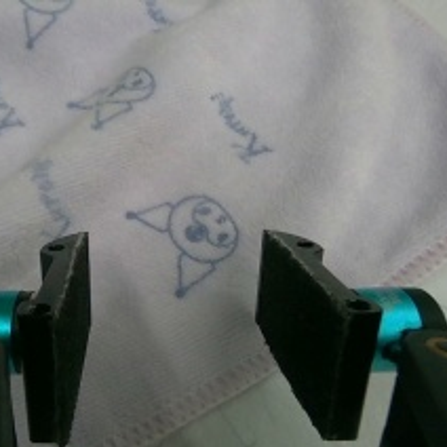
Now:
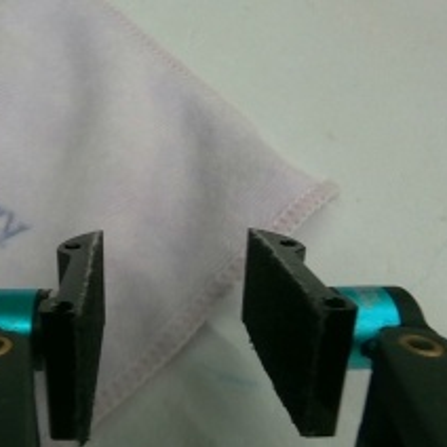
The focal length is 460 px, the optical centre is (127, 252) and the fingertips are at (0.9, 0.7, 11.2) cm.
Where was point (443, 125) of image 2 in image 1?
out of view
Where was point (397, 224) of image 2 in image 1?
out of view
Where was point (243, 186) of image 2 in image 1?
out of view
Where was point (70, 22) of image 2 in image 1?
out of view
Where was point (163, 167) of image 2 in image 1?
[404, 116]
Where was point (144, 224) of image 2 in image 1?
[385, 165]
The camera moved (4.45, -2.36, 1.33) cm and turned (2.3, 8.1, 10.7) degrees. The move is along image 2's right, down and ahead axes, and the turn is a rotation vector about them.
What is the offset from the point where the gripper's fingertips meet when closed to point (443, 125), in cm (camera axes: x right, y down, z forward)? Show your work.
Same point in image 1: out of view, so can't triangulate
Depth ≈ 14.3 cm
Right of the camera = (x − centre x) × depth / focal length = (443 − 127) × 14.3 / 460 = 9.8 cm
Down from the camera = (y − centre y) × depth / focal length = (125 − 252) × 14.3 / 460 = -3.9 cm
Offset = (right, down, depth) − fingertips = (9.8, -3.9, 14.3) − (0.9, 0.7, 11.2) = (8.9, -4.6, 3.1) cm
Between the fingers? no
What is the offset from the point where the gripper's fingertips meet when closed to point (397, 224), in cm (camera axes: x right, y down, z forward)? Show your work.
Same point in image 1: out of view, so can't triangulate
Depth ≈ 12.8 cm
Right of the camera = (x − centre x) × depth / focal length = (397 − 127) × 12.8 / 460 = 7.5 cm
Down from the camera = (y − centre y) × depth / focal length = (224 − 252) × 12.8 / 460 = -0.8 cm
Offset = (right, down, depth) − fingertips = (7.5, -0.8, 12.8) − (0.9, 0.7, 11.2) = (6.6, -1.5, 1.6) cm
Between the fingers? no
